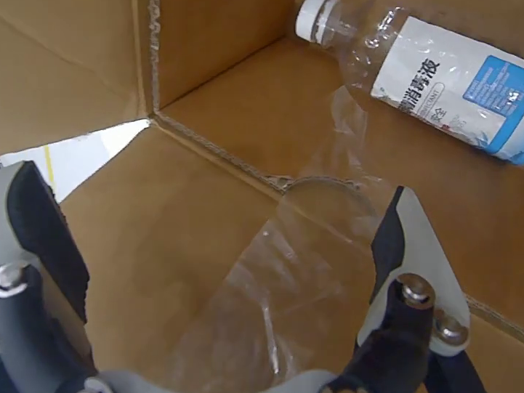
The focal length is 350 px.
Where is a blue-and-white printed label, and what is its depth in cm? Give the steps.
Location: (493, 99)
Edge pixels: (458, 137), (496, 48)
Span in pixels = √((496 - 458)² + (137 - 48)²) = 97 px
Actual span ≈ 5.1 cm
Distance = focal length × actual span / span in pixels = 350 × 5.1 / 97 = 18.4 cm
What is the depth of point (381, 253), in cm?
10.4
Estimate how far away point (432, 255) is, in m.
0.092
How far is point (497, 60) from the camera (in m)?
0.174
